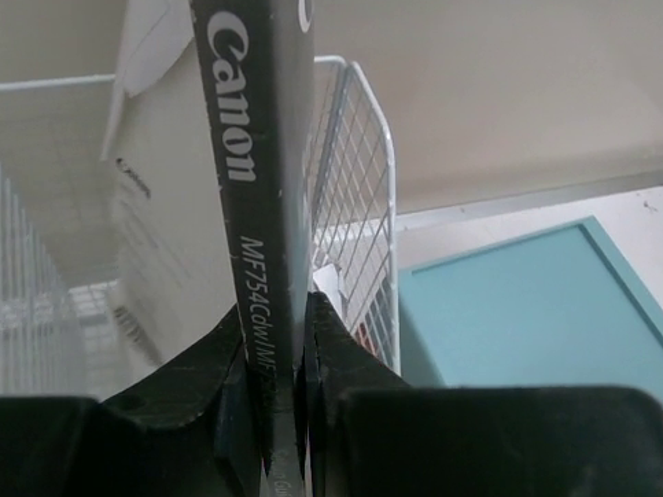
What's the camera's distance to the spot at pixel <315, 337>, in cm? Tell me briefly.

Roughly 10.5 cm.

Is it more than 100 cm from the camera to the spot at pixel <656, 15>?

No

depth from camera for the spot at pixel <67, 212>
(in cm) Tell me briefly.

Close to 35.8 cm.

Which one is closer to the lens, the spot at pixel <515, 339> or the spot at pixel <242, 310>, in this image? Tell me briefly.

the spot at pixel <242, 310>

